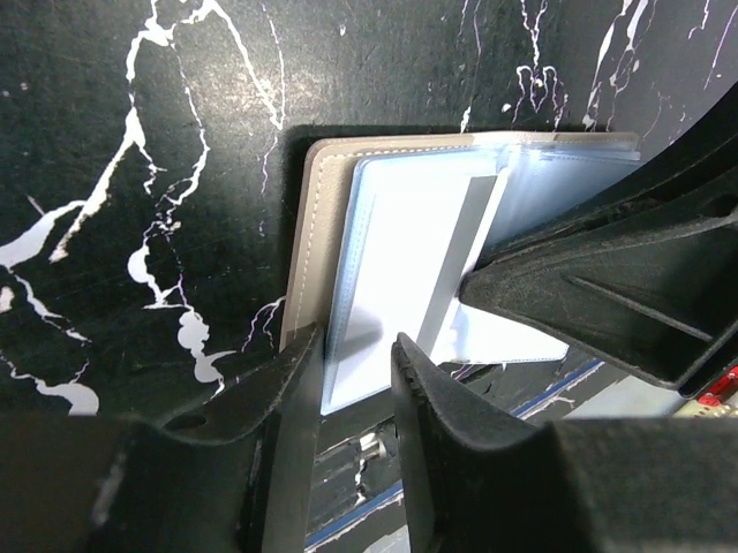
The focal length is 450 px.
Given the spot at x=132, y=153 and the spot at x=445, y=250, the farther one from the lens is the spot at x=445, y=250.
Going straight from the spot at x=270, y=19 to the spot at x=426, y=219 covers 2.7 in.
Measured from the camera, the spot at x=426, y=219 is 5.4 in away.
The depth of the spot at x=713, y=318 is 5.6 in.
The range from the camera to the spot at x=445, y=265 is 6.1 in.
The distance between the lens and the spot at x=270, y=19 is 3.7 in.
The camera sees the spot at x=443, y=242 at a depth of 5.8 in.
